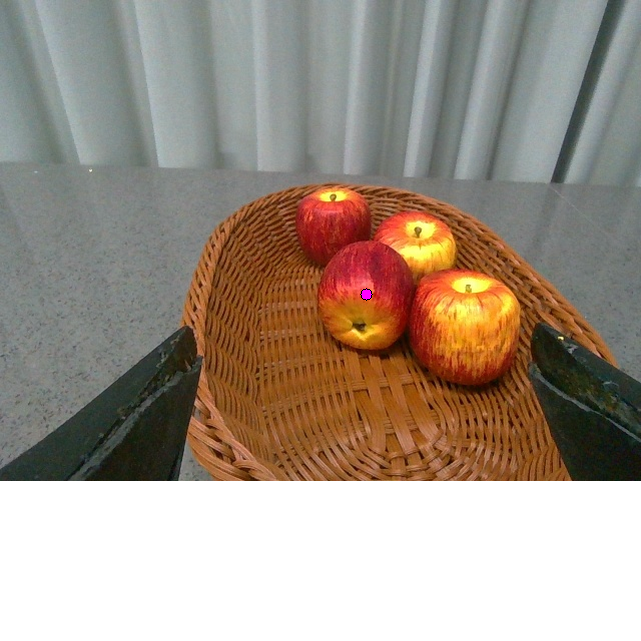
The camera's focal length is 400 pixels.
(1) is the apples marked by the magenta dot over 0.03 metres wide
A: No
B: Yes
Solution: B: Yes
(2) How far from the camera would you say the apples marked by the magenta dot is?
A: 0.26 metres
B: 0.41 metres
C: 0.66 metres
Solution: A: 0.26 metres
